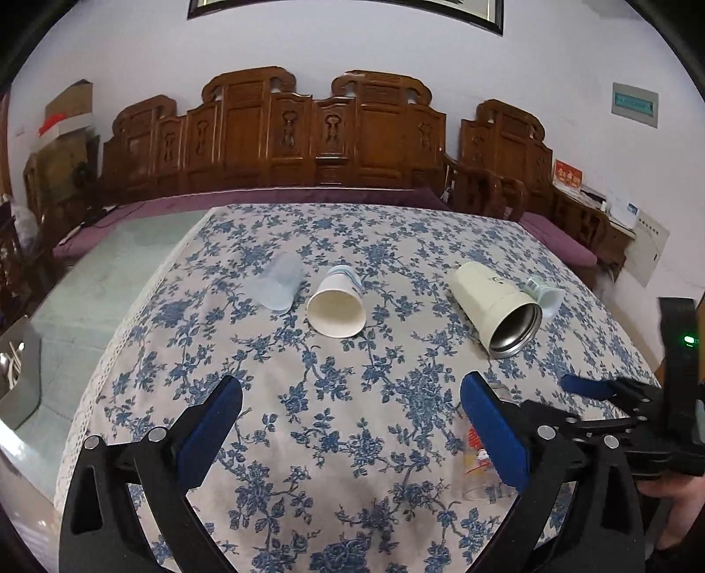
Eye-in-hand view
(1) How do pixel 294,480 and pixel 175,144 compare, which is closer to the camera?
Solution: pixel 294,480
(2) Camera-to-pixel 470,101 range? A rough figure will do.
Solution: 112 centimeters
(3) Checking: how far is pixel 157,140 from my camera right now? A rough figure will do.
Solution: 106 centimeters
(4) What distance is pixel 497,288 from the camera at? A rough figure will do.
Solution: 32 centimeters
